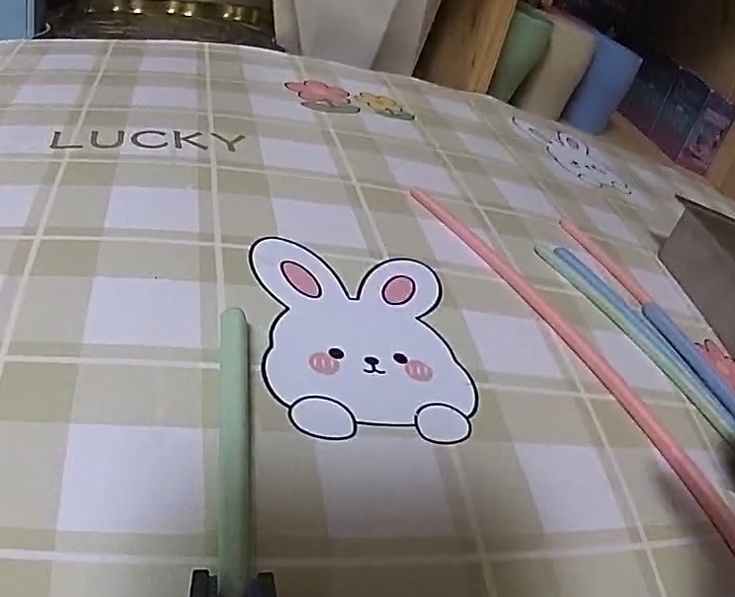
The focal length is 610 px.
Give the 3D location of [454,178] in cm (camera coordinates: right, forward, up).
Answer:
(4.9, 32.8, 6.6)

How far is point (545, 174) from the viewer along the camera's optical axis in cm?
38.4

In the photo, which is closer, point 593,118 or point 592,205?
point 592,205

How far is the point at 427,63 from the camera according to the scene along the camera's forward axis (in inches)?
21.01

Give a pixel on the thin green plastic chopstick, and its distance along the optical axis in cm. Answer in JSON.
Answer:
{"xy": [232, 410], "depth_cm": 16.0}

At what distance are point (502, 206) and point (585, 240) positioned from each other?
5.0cm

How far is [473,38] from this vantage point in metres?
0.466

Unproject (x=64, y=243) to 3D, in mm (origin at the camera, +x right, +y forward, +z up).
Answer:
(-104, 196, 23)

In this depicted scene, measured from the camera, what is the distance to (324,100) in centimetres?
36.8

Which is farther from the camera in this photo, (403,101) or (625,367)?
(403,101)

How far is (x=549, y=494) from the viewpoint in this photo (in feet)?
0.568

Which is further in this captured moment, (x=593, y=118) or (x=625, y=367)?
(x=593, y=118)

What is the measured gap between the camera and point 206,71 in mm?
363

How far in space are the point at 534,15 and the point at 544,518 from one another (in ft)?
1.603

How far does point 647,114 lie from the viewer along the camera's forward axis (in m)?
0.736

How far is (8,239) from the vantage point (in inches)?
7.49

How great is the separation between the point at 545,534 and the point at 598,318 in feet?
0.422

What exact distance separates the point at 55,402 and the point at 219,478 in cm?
4.9
